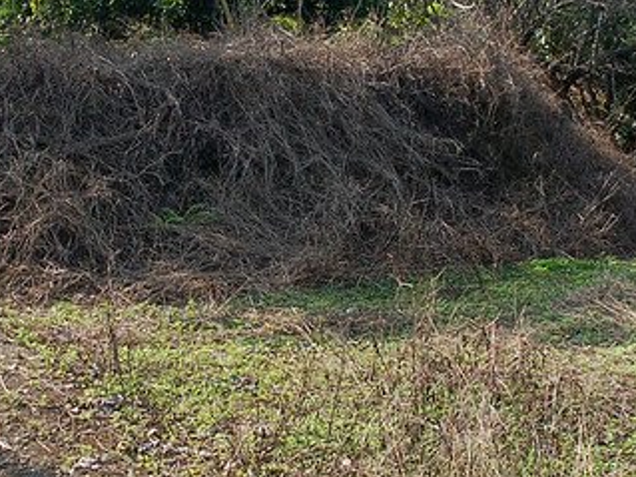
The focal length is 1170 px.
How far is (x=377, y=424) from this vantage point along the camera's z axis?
4560 millimetres

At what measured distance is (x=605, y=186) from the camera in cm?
1071

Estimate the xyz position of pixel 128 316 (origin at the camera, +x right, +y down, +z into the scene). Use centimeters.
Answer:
(-106, 43, 649)

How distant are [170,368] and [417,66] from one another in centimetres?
539

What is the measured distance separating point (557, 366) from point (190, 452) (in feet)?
5.95

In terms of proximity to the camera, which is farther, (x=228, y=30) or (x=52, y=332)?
(x=228, y=30)

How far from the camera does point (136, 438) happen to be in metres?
4.60

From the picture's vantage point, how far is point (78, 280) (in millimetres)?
7134

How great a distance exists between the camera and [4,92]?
8.42 m

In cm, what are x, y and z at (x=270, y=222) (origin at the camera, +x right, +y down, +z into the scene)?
(-34, -11, 825)

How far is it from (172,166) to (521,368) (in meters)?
4.21

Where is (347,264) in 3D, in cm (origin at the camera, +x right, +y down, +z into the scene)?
(19, 17, 783)

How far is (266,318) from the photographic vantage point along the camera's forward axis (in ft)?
21.5

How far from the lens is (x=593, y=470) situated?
13.1 feet

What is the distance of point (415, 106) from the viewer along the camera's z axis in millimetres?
10080

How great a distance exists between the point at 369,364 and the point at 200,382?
77cm

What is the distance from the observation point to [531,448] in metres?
4.34

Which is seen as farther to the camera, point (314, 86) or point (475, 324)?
point (314, 86)

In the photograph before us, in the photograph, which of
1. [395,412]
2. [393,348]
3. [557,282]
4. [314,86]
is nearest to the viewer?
[395,412]

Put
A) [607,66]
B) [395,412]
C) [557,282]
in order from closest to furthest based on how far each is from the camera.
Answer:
1. [395,412]
2. [557,282]
3. [607,66]

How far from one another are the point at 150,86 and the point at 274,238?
66.1 inches

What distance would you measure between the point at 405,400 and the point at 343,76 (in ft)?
17.2

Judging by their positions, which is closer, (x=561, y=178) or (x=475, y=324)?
(x=475, y=324)
